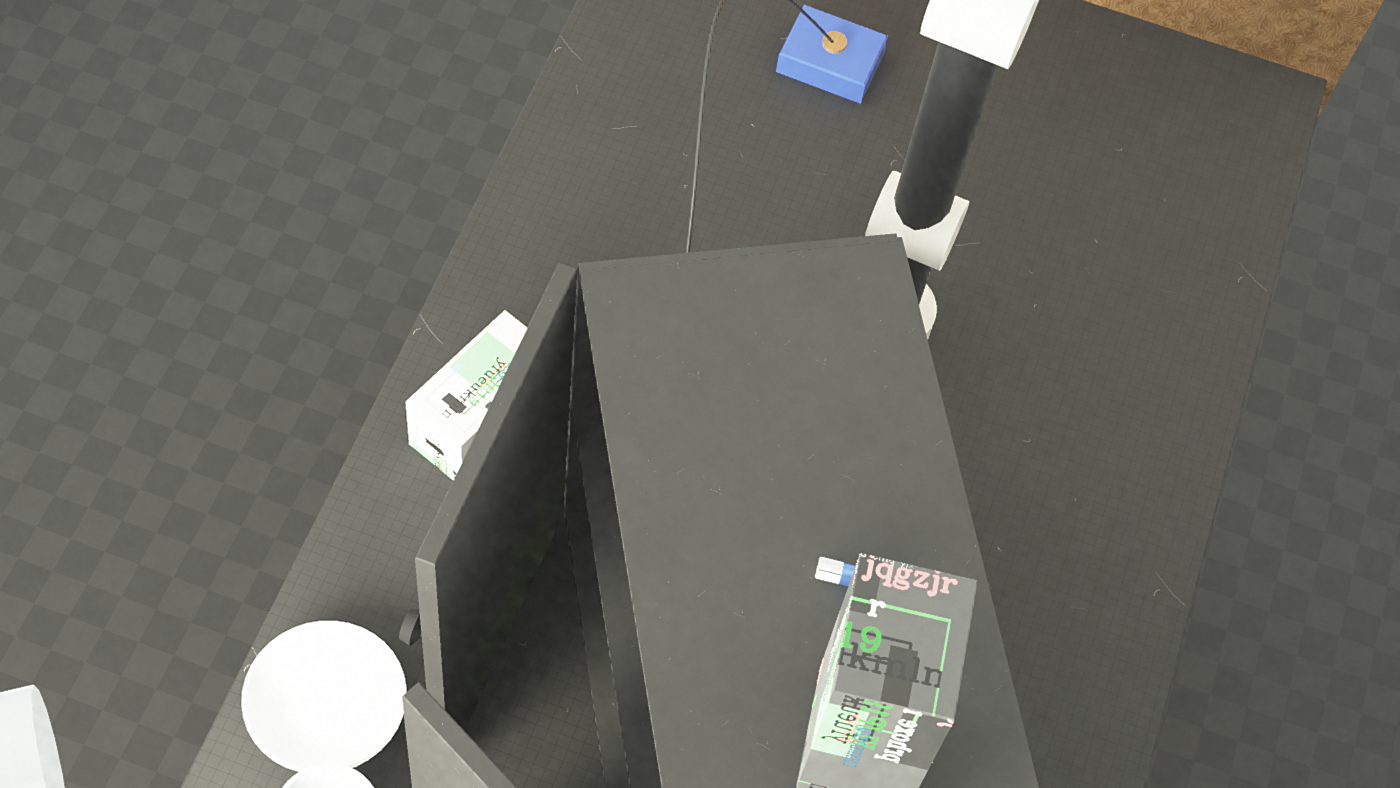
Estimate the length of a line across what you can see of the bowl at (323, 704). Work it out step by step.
True size ~ 11.3 cm
Endpoints: (318, 622), (328, 763)
Size in pixels = sqrt((328 - 318)**2 + (763 - 622)**2) = 141 px
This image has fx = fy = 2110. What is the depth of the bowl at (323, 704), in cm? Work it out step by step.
Depth = focal length * true size / size in pixels = 2110 * 11.3 / 141 = 169.1 cm
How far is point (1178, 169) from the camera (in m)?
2.05
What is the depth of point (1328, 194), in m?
3.13
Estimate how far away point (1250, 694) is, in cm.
272.7
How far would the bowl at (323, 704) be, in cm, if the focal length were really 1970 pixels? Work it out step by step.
Depth = focal length * true size / size in pixels = 1970 * 11.3 / 141 = 157.9 cm
